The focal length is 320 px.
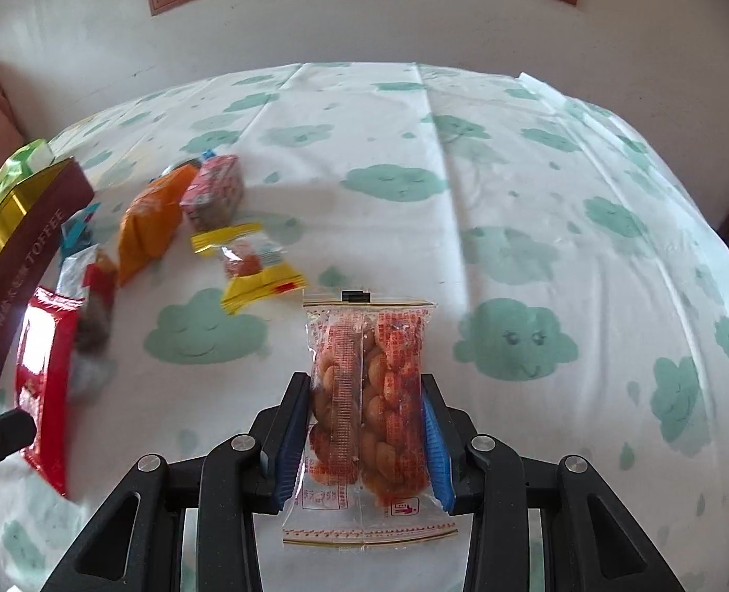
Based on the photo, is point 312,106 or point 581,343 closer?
point 581,343

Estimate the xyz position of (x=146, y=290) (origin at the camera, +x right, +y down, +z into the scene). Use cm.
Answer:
(-13.1, -0.4, 16.2)

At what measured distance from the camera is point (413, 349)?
0.114 m

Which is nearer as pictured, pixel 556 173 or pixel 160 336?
pixel 160 336

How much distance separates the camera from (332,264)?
17.0cm

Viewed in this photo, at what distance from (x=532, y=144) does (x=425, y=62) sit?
90.7cm

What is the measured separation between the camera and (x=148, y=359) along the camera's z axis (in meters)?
0.137

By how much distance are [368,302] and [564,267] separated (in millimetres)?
126

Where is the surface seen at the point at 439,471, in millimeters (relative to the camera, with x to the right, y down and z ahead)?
(21, 48, 78)

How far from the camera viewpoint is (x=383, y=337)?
0.117 metres

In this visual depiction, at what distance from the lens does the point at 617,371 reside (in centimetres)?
12.8

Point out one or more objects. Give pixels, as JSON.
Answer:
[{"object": "clear peanut packet", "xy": [368, 372]}]

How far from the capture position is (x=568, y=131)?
11.33 inches

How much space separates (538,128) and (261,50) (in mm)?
1084

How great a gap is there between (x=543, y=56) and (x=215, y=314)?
4.121 feet

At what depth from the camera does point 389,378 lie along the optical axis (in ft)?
0.355

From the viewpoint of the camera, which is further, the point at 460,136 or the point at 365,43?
the point at 365,43

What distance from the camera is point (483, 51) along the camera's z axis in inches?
31.81
